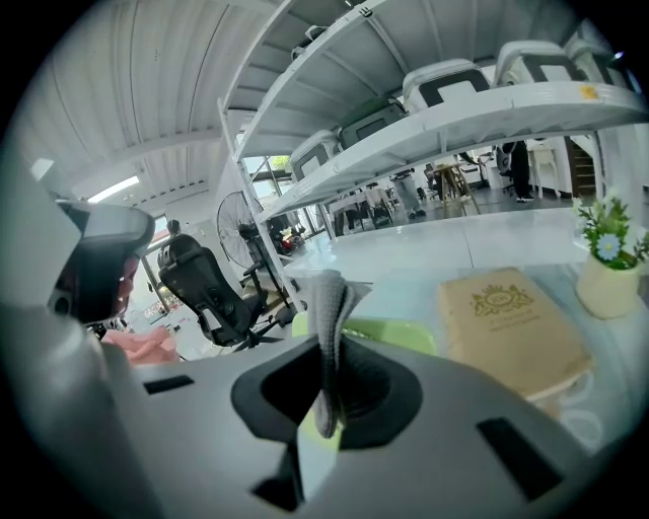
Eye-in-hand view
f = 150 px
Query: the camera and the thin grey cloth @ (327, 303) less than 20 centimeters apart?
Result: yep
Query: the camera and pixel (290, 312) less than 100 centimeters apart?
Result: nope
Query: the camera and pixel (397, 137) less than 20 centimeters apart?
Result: nope
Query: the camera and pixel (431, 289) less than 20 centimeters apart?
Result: nope
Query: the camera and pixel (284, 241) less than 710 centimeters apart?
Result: yep
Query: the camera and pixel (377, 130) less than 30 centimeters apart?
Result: nope
